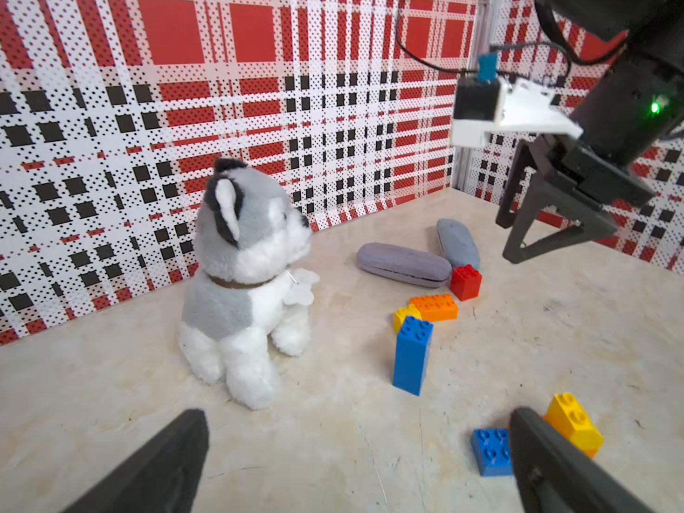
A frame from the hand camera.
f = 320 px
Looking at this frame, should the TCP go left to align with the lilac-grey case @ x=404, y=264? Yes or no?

no

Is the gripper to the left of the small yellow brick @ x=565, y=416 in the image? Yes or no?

yes

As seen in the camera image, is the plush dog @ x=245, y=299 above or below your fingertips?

above

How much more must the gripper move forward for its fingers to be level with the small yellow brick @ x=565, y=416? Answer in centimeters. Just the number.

11.9

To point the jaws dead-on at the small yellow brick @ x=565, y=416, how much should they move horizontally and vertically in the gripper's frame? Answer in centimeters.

right: 18.4, then down: 15.9

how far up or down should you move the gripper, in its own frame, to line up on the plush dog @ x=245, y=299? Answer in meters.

down: 0.103

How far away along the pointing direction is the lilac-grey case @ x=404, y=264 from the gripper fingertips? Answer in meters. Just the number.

0.382

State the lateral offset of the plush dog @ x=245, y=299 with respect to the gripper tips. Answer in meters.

left: 0.112

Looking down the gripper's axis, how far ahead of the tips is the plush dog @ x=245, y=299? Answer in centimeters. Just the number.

20.2

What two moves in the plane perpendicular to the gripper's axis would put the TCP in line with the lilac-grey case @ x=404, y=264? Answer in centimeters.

right: 8.1, then down: 16.8

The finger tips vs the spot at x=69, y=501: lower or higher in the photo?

higher

